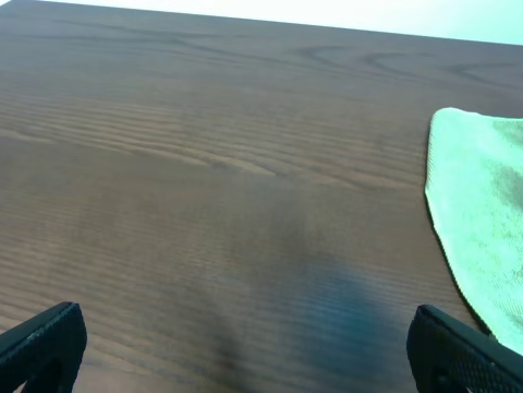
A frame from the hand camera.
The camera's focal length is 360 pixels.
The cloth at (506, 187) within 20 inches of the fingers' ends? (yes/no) Yes
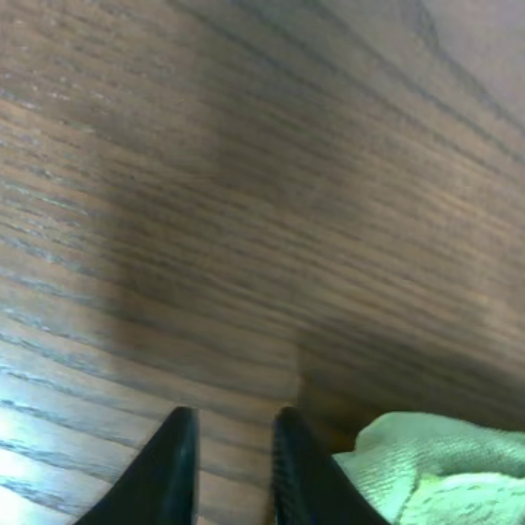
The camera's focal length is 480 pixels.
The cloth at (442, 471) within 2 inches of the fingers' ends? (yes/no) No
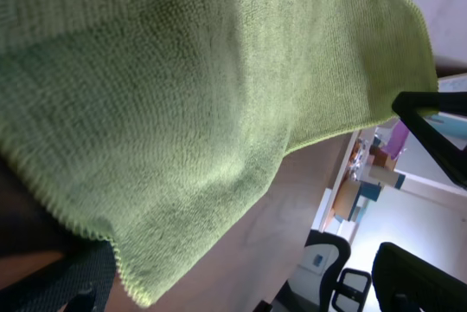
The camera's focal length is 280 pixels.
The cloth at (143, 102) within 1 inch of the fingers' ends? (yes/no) No
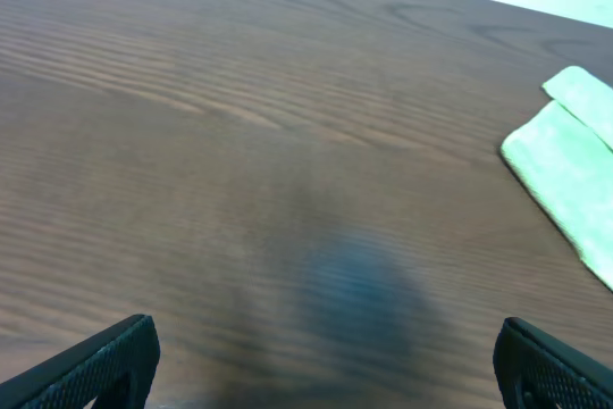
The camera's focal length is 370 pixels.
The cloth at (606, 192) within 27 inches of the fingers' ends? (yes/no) Yes
